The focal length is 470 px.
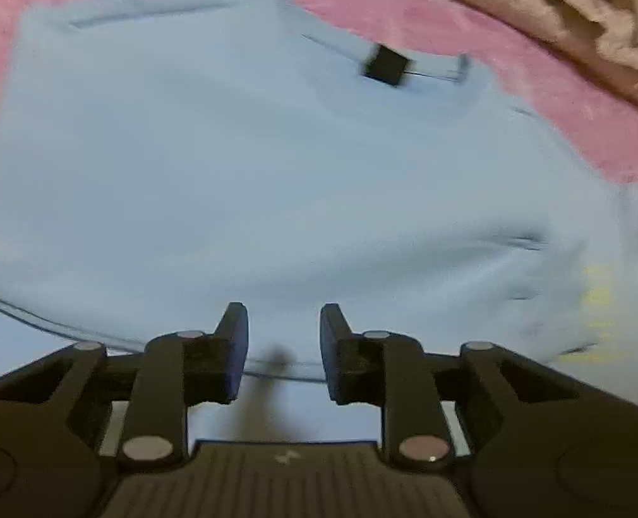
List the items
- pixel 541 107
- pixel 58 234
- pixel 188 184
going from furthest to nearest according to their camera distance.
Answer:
pixel 541 107 > pixel 188 184 > pixel 58 234

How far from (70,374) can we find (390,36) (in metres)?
0.37

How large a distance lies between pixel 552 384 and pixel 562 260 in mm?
278

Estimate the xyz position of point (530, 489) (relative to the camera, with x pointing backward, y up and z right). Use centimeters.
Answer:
(-5.3, -3.2, 2.8)

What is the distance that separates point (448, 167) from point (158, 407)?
0.928 feet

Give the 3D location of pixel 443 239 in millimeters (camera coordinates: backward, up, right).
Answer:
(-282, 11, 76)

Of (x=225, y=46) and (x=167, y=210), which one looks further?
(x=225, y=46)

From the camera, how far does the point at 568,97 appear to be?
0.45m

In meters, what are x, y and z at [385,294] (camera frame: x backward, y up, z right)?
(-0.249, -0.019, 0.035)

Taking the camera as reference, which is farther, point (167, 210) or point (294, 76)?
point (294, 76)

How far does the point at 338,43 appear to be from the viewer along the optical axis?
32.8 centimetres

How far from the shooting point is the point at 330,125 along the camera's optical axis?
28.8 centimetres

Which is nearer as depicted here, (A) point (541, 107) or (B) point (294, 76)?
(B) point (294, 76)

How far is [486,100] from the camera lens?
0.37 metres

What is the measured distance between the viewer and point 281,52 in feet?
0.99

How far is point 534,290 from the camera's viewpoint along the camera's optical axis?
293 mm

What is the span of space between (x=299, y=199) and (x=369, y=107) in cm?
10.1

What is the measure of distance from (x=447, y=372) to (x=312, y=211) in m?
0.17

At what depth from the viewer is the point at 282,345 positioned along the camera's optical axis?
21.5cm

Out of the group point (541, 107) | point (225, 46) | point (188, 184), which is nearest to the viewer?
point (188, 184)

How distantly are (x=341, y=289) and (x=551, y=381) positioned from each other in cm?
16.4

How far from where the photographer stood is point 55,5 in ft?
0.81

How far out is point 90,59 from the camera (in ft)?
0.79
